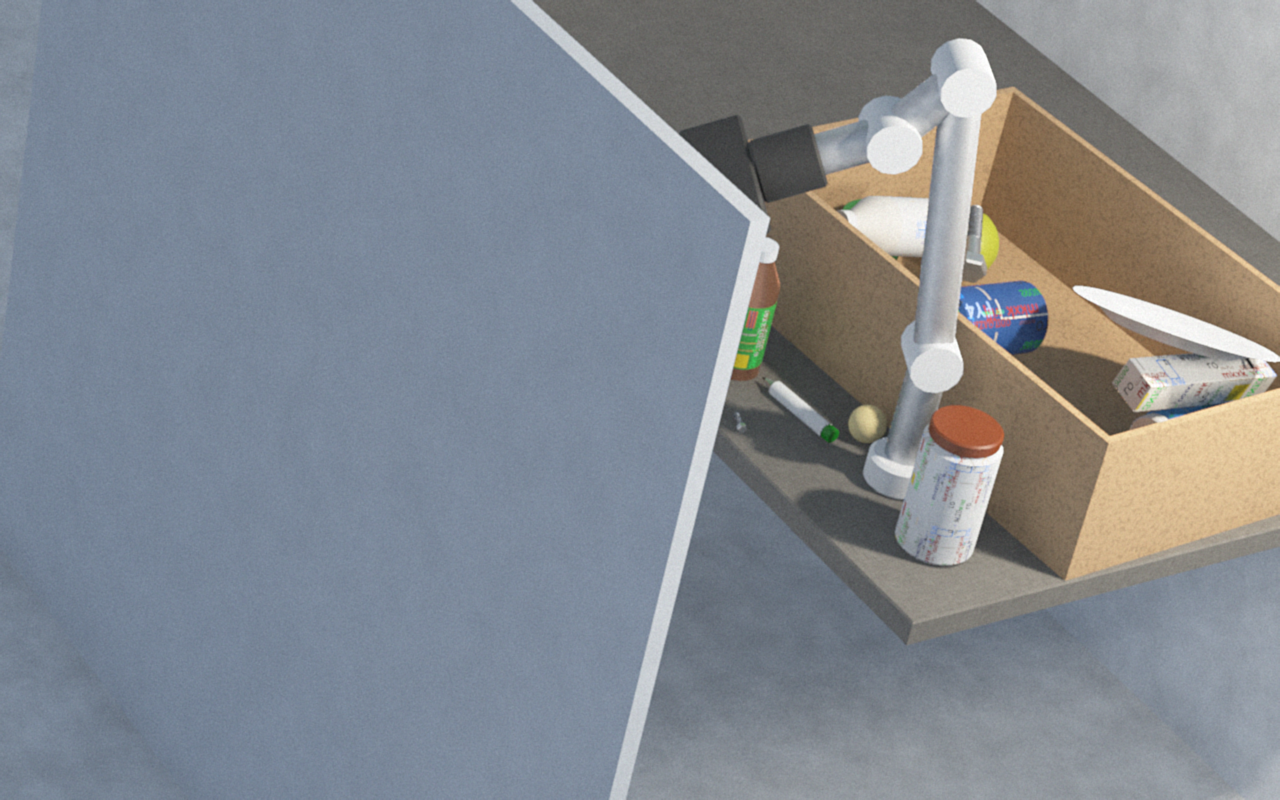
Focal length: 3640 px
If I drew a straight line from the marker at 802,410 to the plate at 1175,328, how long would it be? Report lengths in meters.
0.42m or so.

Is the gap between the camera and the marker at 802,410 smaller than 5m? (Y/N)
Y

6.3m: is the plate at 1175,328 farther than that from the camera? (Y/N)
N

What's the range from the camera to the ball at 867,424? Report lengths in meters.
I'd estimate 3.77m.

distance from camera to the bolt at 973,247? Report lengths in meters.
Roughly 4.00m.

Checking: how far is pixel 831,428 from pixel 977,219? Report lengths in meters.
Estimated: 0.39m.

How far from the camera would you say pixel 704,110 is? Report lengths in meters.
4.33m or so.

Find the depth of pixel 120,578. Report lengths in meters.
4.22m.

